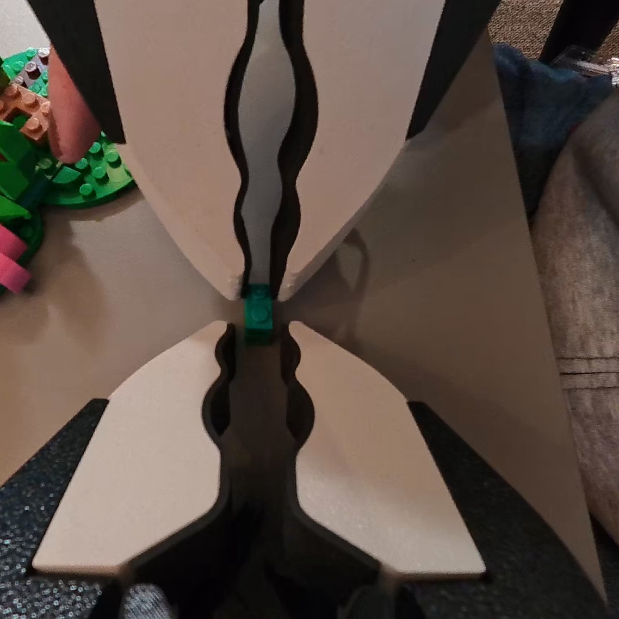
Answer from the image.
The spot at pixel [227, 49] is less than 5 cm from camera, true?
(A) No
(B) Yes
A
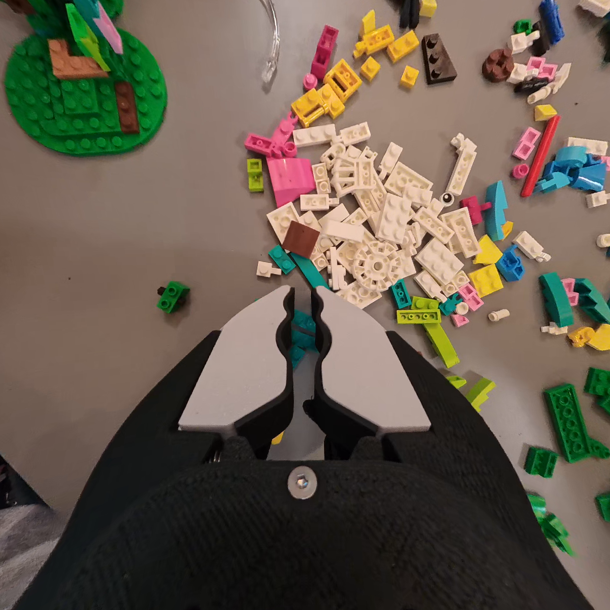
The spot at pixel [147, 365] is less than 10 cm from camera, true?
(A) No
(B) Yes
A
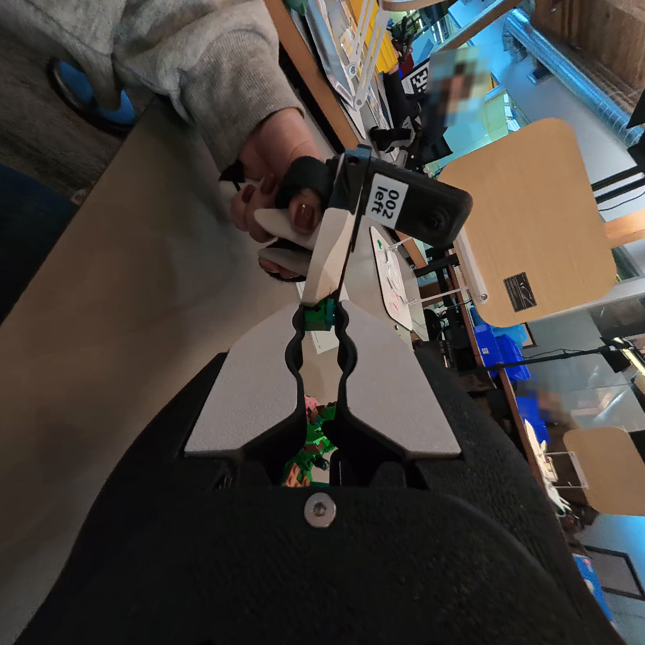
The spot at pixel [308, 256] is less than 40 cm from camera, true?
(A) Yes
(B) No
A
